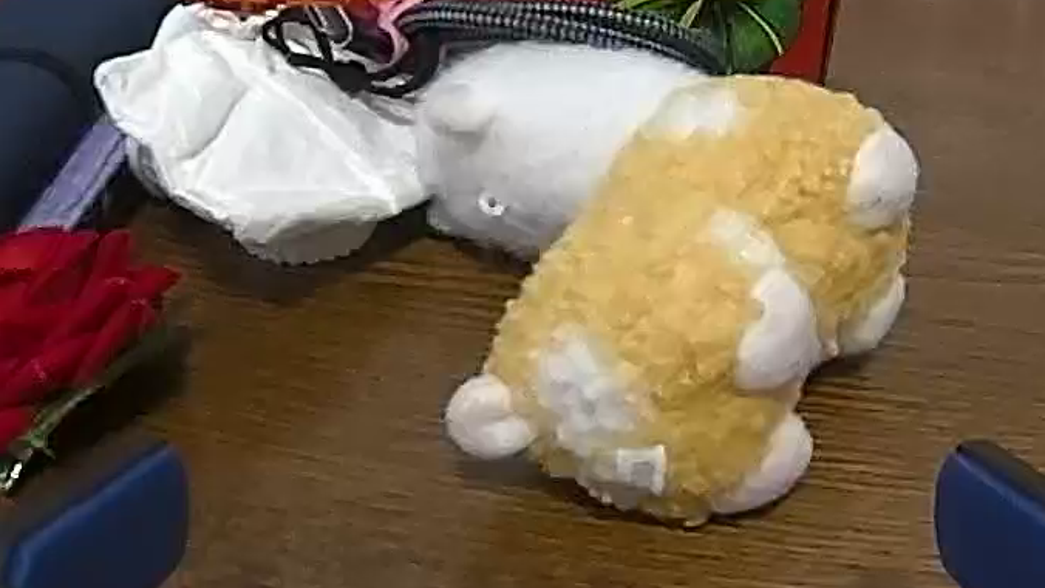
> Splitting the picture with one vertical line so the yellow plush toy and the red flower seen at column 42, row 307 land on different sides, which side gets the red flower seen at column 42, row 307: left or right?
left
> Which piece, right or left, would the yellow plush toy land in if the picture were sliced top to bottom at a point between the yellow plush toy and the red flower seen at column 42, row 307?
right
